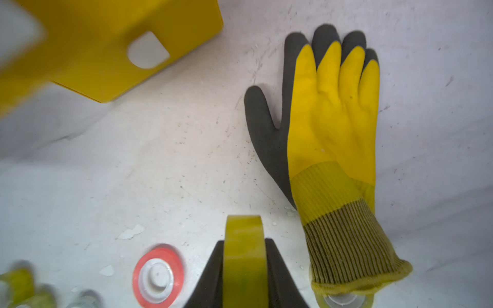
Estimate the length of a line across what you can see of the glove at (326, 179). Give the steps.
True span: about 21.4 cm
Edge pixels: (303, 35), (345, 292)
Span in pixels = sqrt((345 - 303)^2 + (292 - 35)^2) = 260 px
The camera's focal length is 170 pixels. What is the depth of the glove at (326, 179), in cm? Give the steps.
Distance = focal length * true span / span in pixels = 170 * 21.4 / 260 = 14.0 cm
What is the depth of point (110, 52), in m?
0.177
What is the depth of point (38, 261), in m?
0.213
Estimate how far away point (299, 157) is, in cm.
14.8
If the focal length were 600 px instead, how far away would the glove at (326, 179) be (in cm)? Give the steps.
Distance = focal length * true span / span in pixels = 600 * 21.4 / 260 = 49.4 cm
